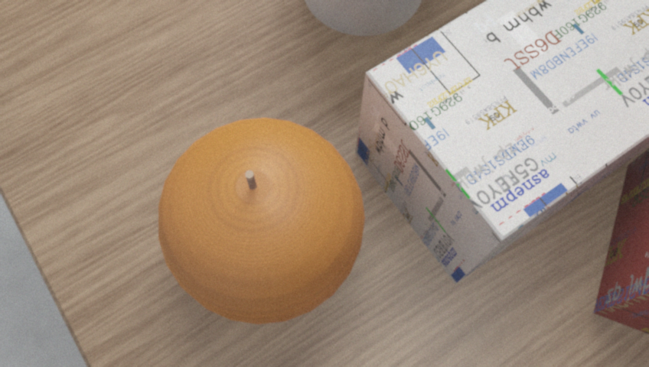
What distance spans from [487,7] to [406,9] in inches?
2.73

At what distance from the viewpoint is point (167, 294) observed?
0.790ft

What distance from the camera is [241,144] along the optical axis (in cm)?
19.3

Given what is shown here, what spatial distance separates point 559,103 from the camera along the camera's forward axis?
0.644 ft

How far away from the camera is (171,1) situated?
292 mm

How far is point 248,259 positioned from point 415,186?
0.071m

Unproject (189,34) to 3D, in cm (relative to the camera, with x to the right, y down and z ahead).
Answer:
(-6.5, -7.2, 28.6)

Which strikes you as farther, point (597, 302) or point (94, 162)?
point (94, 162)

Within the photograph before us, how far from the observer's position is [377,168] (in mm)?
247

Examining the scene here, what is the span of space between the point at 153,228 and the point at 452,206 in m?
0.127

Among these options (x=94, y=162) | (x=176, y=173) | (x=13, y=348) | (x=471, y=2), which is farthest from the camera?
(x=13, y=348)

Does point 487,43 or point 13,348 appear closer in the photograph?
point 487,43

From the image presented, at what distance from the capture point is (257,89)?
0.275 m

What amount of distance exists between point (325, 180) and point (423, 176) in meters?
0.037

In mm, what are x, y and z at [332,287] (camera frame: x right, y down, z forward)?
(3, 35, 201)

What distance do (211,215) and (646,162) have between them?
0.177 meters

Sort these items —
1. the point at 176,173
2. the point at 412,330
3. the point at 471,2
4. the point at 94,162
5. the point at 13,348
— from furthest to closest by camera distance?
the point at 13,348 > the point at 471,2 > the point at 94,162 > the point at 412,330 > the point at 176,173

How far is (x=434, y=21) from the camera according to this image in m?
0.289

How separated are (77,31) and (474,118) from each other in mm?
198

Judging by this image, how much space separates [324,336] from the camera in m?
0.235

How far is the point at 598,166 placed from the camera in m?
0.188

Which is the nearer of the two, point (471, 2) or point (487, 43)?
point (487, 43)

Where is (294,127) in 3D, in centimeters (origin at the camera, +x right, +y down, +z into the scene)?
(-1.0, -1.9, 20.5)
